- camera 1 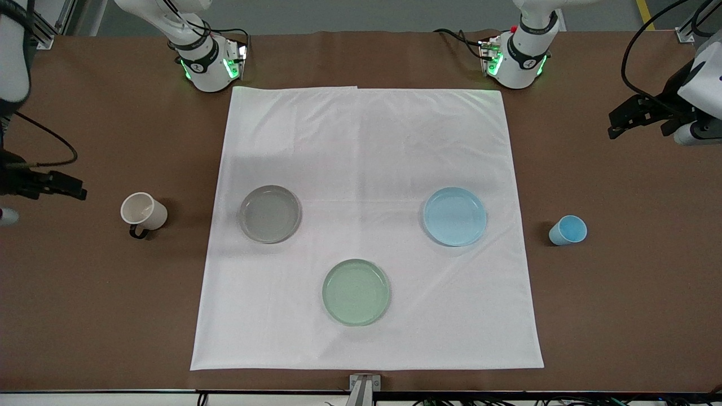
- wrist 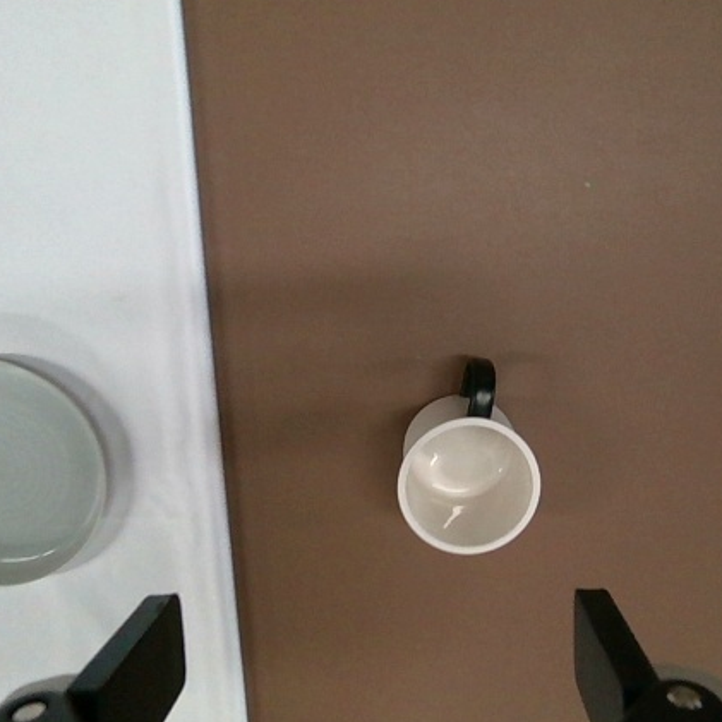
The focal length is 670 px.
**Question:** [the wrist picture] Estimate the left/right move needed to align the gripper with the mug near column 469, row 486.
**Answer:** 2.0 inches to the right

